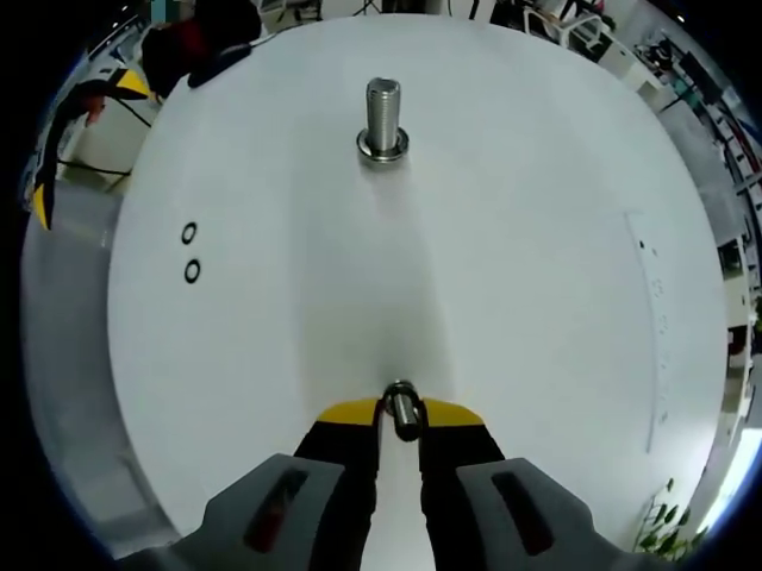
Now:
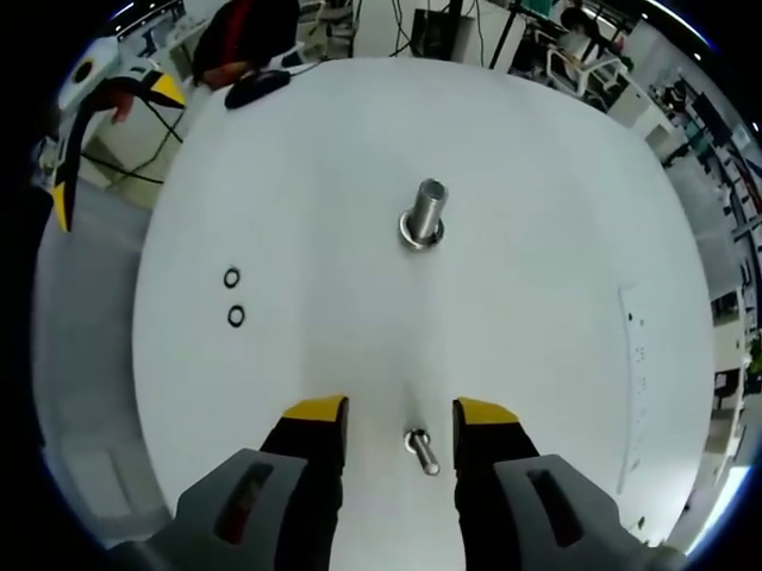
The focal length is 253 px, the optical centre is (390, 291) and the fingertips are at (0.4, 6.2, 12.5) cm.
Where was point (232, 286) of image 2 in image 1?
[190, 241]
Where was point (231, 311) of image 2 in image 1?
[188, 266]
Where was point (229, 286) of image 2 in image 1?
[186, 241]
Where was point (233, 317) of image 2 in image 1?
[190, 272]
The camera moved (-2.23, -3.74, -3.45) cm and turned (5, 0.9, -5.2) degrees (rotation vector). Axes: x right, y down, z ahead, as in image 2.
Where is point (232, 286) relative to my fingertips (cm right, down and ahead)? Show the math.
Same point in image 1: (190, 241)
Lens distortion: too large to triangulate
Depth by eye ≈ 19.0 cm
Right of the camera ≈ -13.7 cm
Down from the camera ≈ -0.5 cm
From the fingertips = (right, down, depth) - fingertips = (-13.7, -0.5, 19.0) - (0.4, 6.2, 12.5) = (-14.1, -6.7, 6.5) cm
Would the fingertips close on that exact spot? no
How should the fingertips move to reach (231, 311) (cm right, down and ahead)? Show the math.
Same point in image 1: (188, 266)
Lens distortion: too large to triangulate
Depth by eye ≈ 18.5 cm
Right of the camera ≈ -13.5 cm
Down from the camera ≈ 1.7 cm
From the fingertips = (right, down, depth) - fingertips = (-13.5, 1.7, 18.5) - (0.4, 6.2, 12.5) = (-13.9, -4.5, 6.0) cm
Would the fingertips close on that exact spot? no
